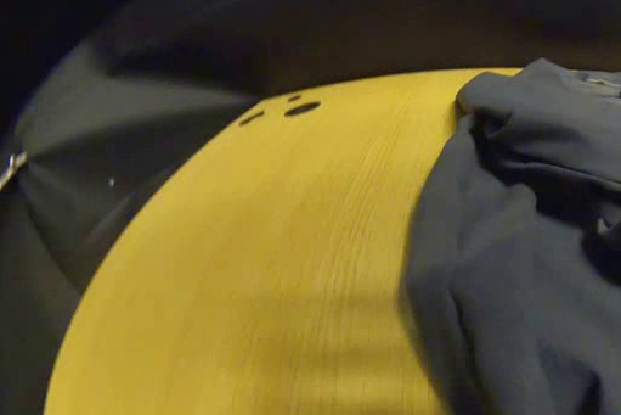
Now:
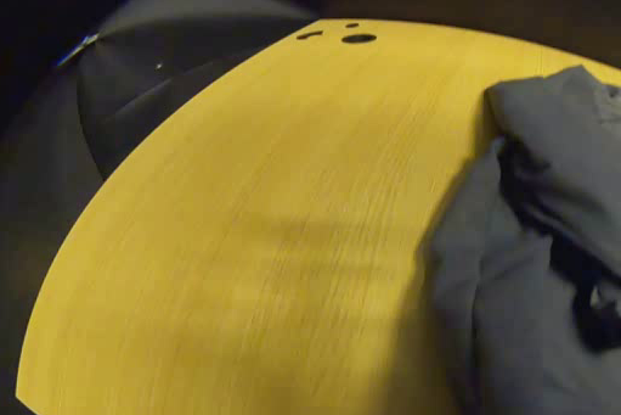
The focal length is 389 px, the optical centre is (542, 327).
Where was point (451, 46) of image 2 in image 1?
[403, 92]
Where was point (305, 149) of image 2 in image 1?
[262, 218]
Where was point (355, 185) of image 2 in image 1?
[317, 241]
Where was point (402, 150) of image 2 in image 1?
[368, 193]
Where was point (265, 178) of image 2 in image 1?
[222, 257]
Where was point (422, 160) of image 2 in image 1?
[391, 197]
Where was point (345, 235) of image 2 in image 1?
[308, 300]
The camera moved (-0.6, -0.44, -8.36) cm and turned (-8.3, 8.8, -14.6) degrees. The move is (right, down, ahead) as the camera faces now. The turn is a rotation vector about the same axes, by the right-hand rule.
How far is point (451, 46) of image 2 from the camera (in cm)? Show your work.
Match in image 1: (403, 92)
Lens distortion: too large to triangulate
Depth by eye ≈ 44.6 cm
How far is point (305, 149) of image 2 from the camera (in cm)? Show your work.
Match in image 1: (262, 218)
Lens distortion: too large to triangulate
Depth by eye ≈ 27.1 cm
